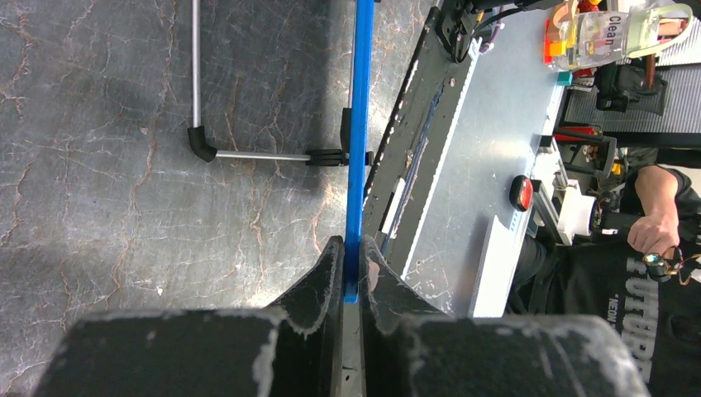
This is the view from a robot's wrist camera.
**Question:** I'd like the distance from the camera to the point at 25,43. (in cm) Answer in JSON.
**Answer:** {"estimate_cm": 17.5}

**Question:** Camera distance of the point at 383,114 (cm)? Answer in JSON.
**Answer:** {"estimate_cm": 39.0}

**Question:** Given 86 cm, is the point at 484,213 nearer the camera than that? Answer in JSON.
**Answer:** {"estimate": true}

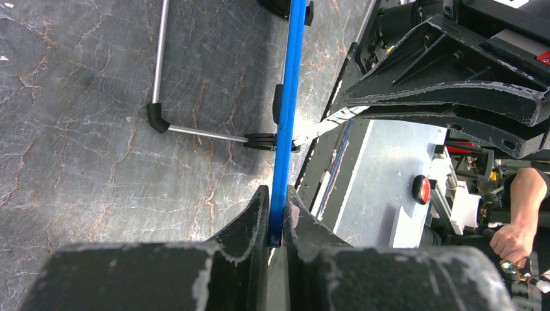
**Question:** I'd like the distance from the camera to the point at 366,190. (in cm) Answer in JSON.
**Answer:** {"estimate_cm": 51.4}

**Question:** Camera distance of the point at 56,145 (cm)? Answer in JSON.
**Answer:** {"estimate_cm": 18.5}

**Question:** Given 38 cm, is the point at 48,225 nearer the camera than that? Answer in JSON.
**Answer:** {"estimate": true}

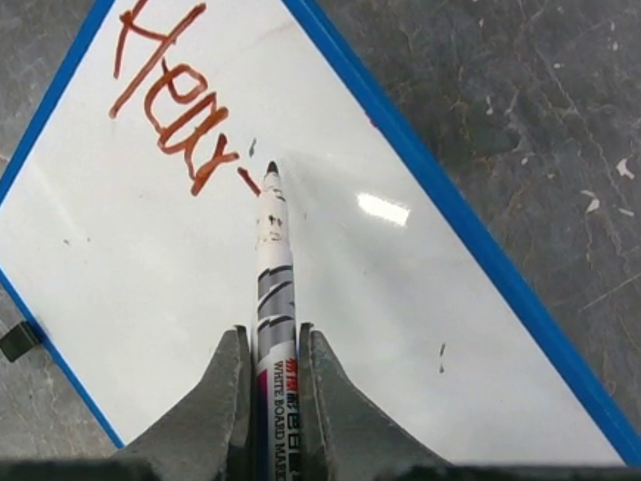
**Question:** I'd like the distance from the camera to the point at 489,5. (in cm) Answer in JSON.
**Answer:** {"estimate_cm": 34.4}

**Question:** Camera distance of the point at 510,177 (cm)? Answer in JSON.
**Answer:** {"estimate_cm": 33.6}

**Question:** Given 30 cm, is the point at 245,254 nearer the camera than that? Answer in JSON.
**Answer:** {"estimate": true}

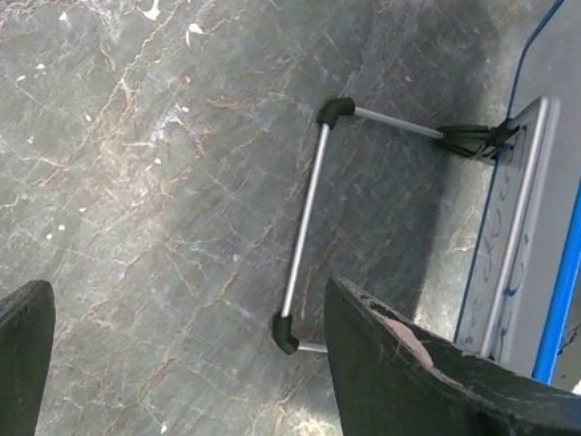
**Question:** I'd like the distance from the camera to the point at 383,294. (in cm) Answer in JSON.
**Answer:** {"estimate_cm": 41.0}

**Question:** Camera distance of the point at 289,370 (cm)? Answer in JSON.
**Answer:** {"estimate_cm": 36.9}

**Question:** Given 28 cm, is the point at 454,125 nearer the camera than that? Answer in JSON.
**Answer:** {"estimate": false}

